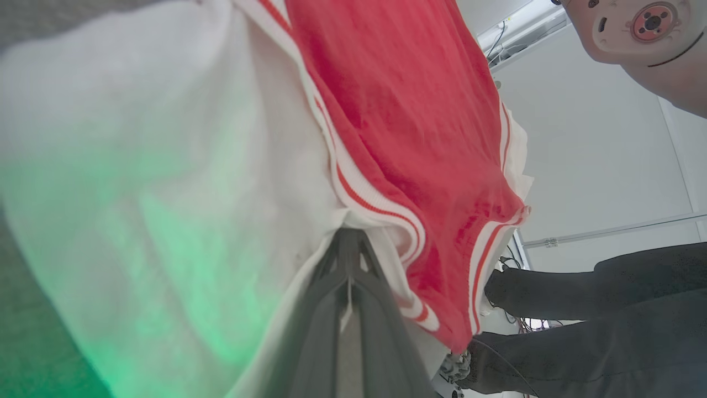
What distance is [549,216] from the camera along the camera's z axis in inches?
45.97

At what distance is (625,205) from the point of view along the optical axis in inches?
39.20

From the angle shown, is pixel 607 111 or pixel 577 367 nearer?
pixel 577 367

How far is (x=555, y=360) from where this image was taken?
0.510 m

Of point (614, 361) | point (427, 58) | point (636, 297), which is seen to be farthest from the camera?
point (636, 297)

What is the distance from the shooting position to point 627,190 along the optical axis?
3.230 feet

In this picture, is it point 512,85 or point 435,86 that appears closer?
point 435,86

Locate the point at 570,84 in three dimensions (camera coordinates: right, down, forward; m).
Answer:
(0.850, -0.419, 1.026)

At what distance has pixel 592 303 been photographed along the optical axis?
2.109 ft

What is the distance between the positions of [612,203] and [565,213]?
0.161 m

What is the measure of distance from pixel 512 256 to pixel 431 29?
1.239m

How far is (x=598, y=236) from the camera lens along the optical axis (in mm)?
1068

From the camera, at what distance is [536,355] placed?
53.6 centimetres

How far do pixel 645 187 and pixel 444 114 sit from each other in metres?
1.249

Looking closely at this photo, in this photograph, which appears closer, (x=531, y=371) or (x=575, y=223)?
(x=531, y=371)

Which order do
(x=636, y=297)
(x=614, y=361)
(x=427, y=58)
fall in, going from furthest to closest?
(x=636, y=297) → (x=614, y=361) → (x=427, y=58)

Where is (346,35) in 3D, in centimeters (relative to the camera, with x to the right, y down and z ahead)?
(-0.3, -7.9, 13.5)

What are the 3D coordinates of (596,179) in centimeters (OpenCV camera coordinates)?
(96.3, -4.9, 103.7)

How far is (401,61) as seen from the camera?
17.8 centimetres

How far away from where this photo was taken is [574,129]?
3.437 feet

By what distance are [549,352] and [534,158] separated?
0.873 m

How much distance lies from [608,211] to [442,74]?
4.099 ft

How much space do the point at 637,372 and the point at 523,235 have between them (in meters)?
0.882
